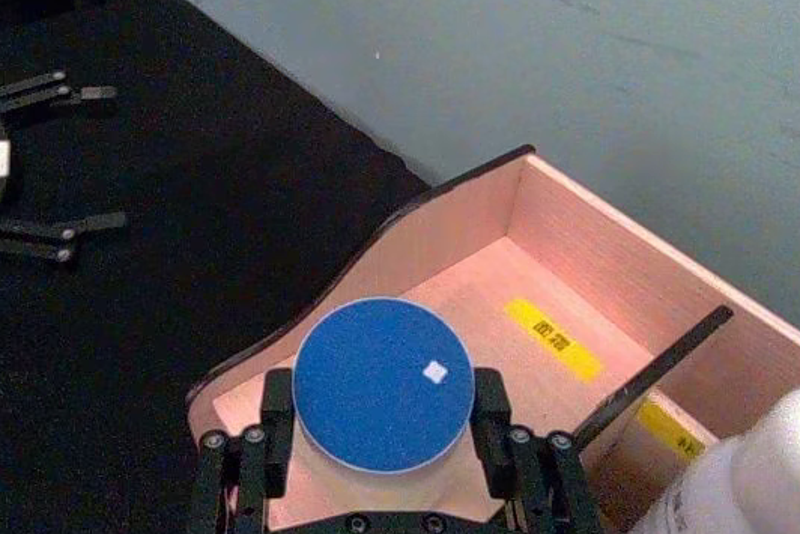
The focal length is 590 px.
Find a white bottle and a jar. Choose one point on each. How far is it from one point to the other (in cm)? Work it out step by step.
White bottle: at (751, 491), depth ≈ 13.2 cm
Jar: at (382, 385), depth ≈ 15.1 cm
Offset in the image plane ≈ 8.4 cm
Depth offset = 15.1 − 13.2 = 1.9 cm
Straight-line distance = √(offset in the image plane² + depth offset²) = √(8.4² + 1.9²) = 8.6 cm
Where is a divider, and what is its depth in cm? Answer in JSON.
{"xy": [653, 369], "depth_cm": 20.3}
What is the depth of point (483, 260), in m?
0.304
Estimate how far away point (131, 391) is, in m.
0.340
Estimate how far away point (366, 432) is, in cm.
14.6
